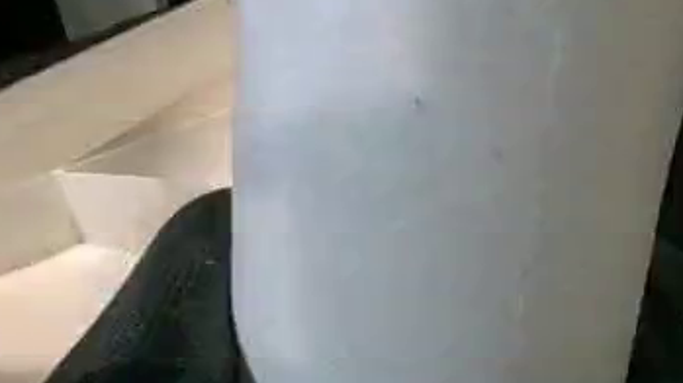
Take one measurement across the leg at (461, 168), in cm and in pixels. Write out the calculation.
Physical span ≈ 4.0 cm
Edges: (234, 165), (666, 171)
Span in pixels = sqrt((666 - 234)^2 + (171 - 165)^2) = 432 px
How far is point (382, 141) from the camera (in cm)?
6.2
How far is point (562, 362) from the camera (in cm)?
6.8
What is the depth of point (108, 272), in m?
0.35
